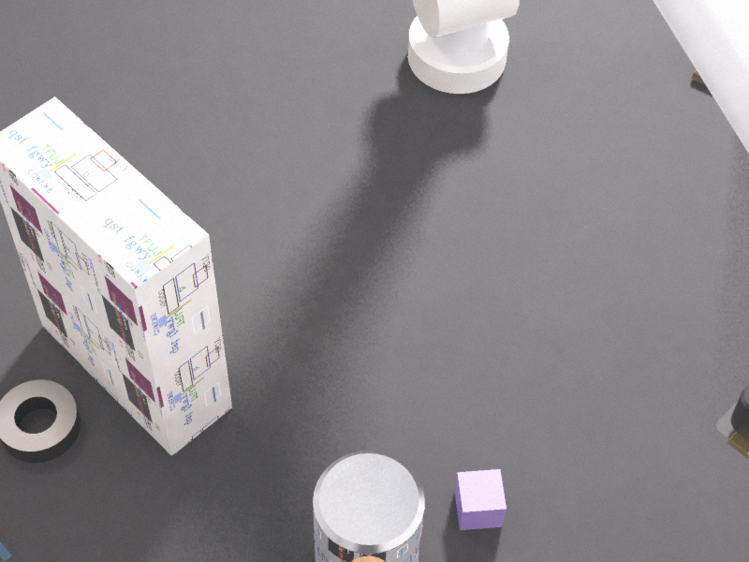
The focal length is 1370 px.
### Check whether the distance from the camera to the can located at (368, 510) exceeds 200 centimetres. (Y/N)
N.

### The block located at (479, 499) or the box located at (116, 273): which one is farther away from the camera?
block

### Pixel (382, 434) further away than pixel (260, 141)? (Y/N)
N.

